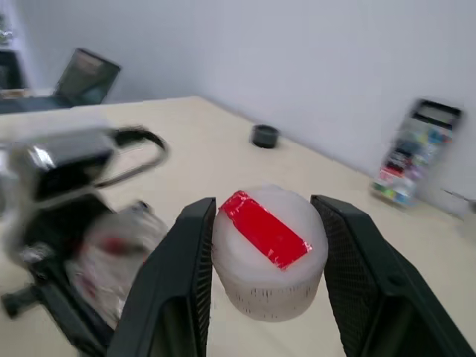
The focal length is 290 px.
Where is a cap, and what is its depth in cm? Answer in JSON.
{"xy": [268, 249], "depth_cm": 8.2}
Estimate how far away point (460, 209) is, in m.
0.56
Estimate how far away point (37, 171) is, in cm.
13.9
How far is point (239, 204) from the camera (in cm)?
9.2
